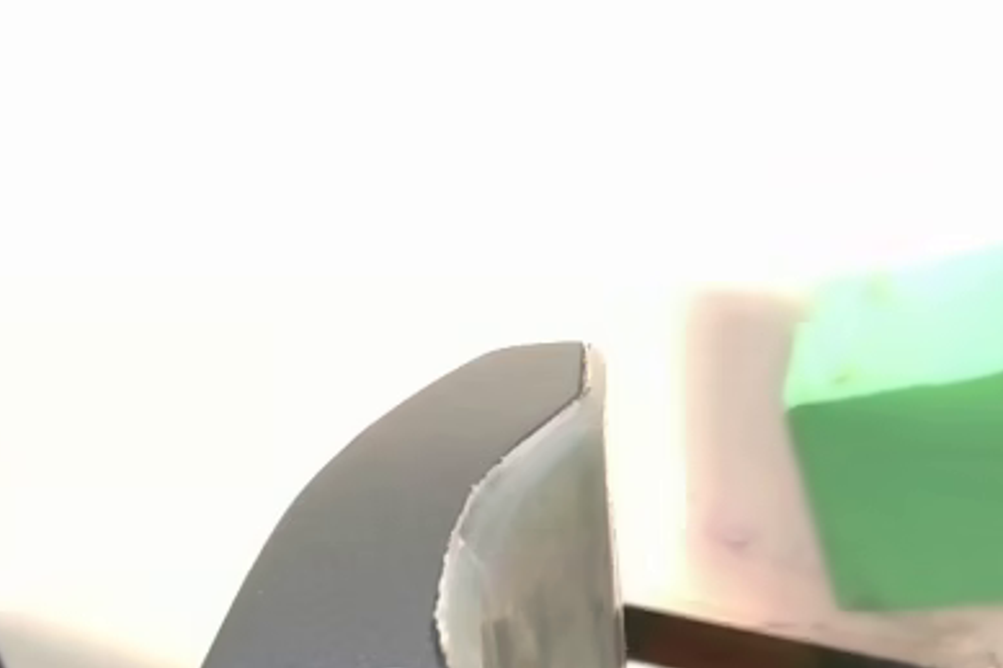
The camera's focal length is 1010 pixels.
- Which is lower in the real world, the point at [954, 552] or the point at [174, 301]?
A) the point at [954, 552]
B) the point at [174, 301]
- B
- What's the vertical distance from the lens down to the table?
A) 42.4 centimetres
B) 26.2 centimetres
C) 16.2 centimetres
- C
